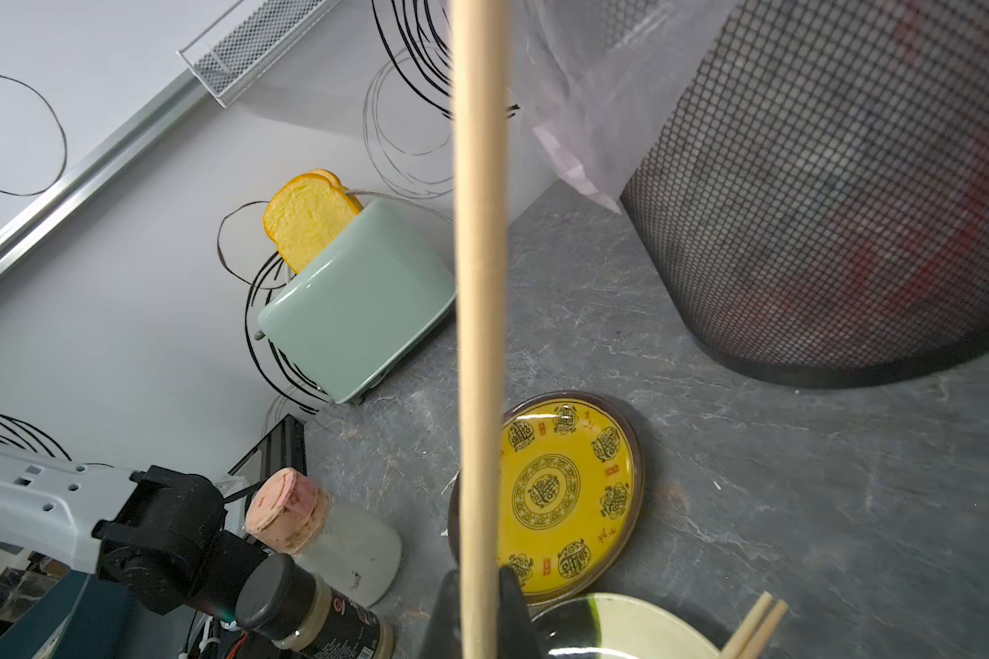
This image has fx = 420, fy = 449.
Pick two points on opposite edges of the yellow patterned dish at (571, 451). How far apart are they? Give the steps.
Actual size ≈ 13.4 cm
Opposite edges: (569, 596), (573, 391)
Size in pixels = √((573 − 569)² + (596 − 391)²) = 205 px
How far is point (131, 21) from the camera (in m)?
0.484
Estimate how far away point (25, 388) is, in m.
0.559
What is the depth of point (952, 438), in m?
0.194
